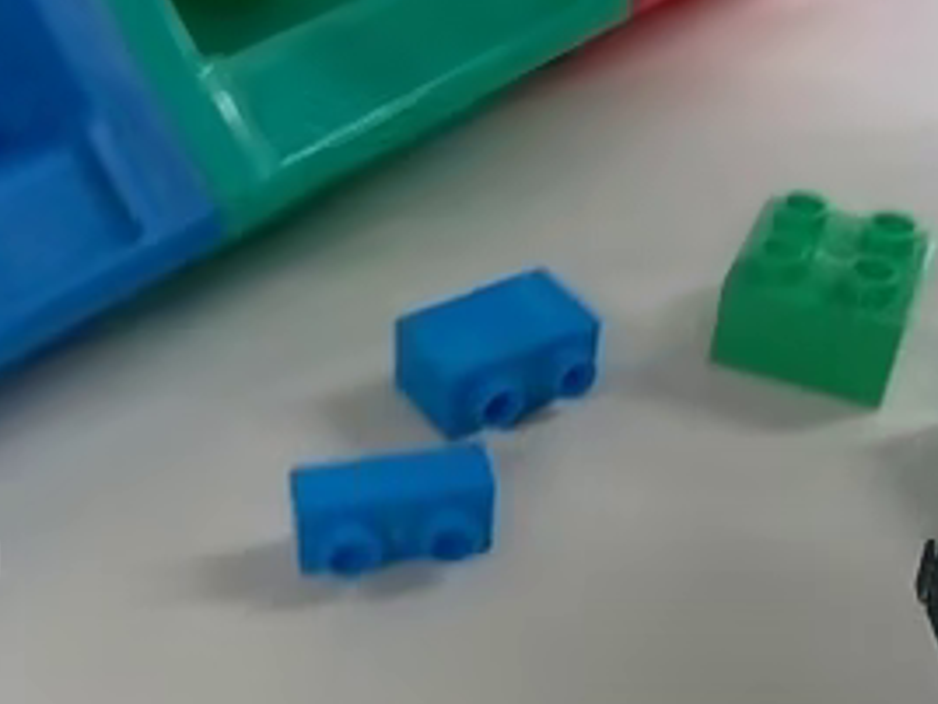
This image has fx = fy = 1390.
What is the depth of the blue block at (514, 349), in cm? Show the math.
Physical span ≈ 3.6 cm
Edges: (403, 390), (597, 320)
Apparent span = √((597 - 403)² + (390 - 320)²) = 206 px
Depth = focal length × physical span / apparent span = 1390 × 3.6 / 206 = 24.3 cm
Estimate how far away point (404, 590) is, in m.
0.219
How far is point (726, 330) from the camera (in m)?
0.252
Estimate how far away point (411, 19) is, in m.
0.275
